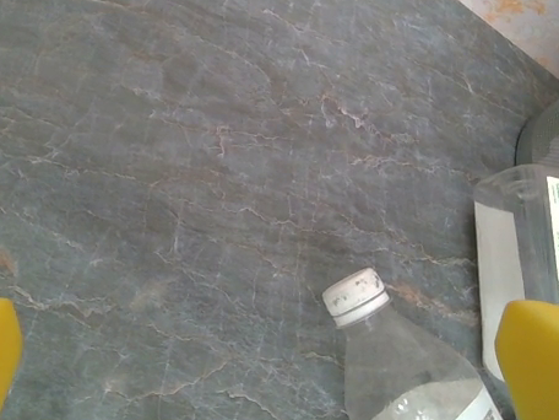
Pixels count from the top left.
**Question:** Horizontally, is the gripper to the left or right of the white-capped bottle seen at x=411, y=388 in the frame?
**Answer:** Left

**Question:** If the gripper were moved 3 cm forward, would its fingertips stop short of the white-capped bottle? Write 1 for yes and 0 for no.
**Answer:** 1

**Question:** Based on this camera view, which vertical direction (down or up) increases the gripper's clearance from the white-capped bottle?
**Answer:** Up

